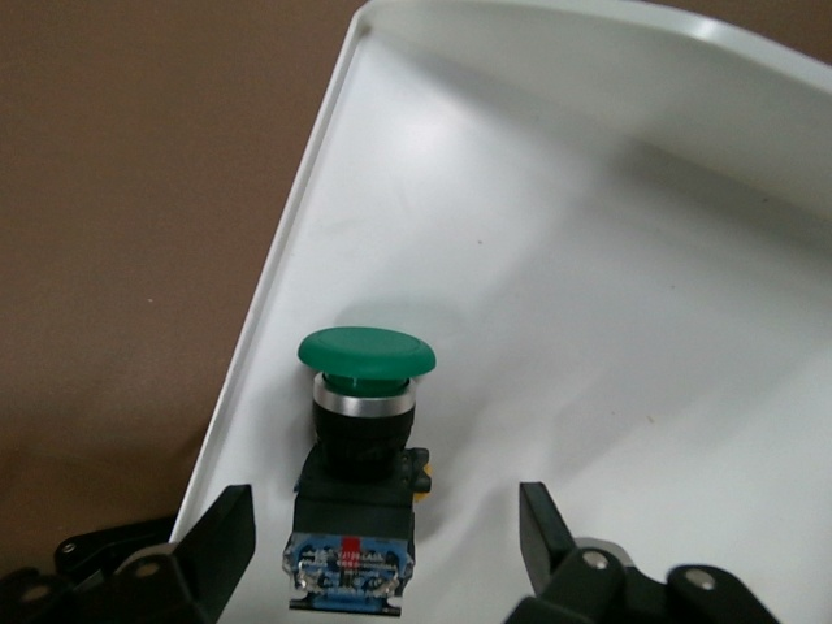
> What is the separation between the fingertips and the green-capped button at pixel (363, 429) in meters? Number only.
0.023
